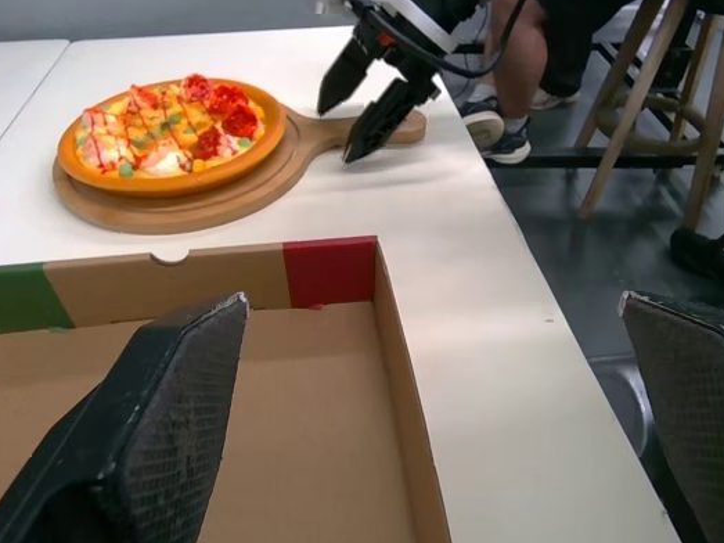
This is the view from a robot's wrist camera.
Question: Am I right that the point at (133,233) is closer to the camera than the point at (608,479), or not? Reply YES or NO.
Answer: NO

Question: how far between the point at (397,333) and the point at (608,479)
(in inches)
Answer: 5 inches

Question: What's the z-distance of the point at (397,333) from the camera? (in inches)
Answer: 10 inches

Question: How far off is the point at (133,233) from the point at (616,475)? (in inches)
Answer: 12 inches

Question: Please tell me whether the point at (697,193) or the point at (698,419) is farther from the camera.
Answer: The point at (697,193)

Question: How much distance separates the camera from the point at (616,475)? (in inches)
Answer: 10 inches

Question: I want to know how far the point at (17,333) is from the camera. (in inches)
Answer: 12 inches

